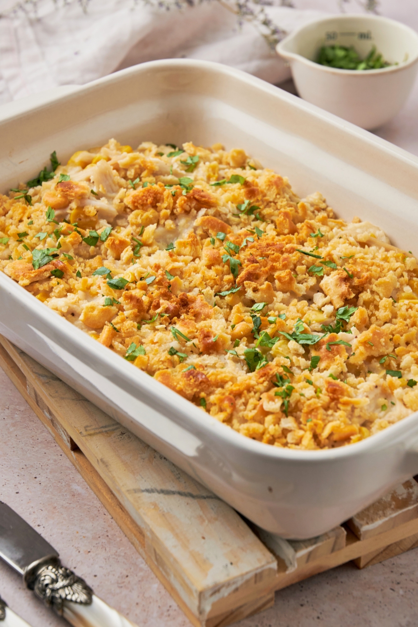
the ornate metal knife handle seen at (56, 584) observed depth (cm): 46
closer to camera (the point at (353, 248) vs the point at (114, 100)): point at (353, 248)
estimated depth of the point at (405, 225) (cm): 56
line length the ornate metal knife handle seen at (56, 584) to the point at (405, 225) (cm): 26
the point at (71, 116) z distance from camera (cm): 62
